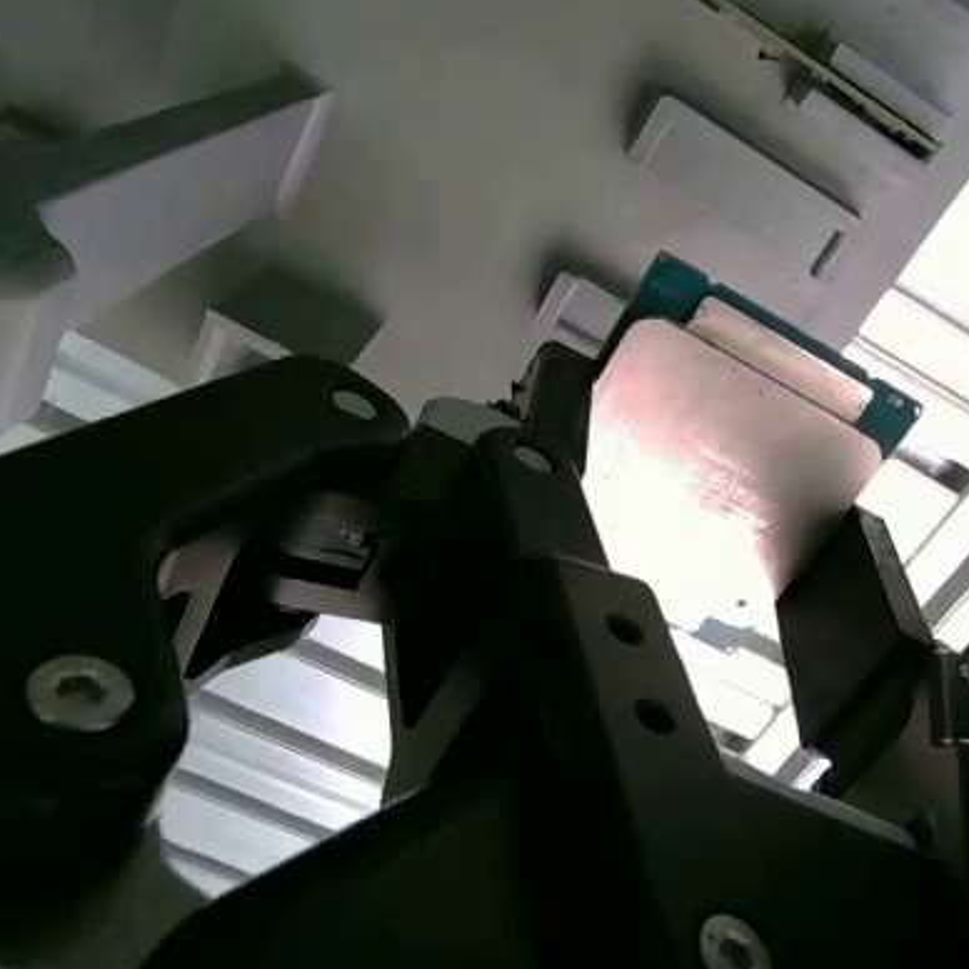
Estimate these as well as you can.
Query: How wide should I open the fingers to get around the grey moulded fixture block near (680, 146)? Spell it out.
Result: Seventeen millimetres.
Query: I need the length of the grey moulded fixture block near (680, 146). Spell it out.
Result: Fifty-five millimetres.
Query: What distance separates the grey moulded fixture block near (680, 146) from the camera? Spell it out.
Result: Two hundred twenty-seven millimetres.
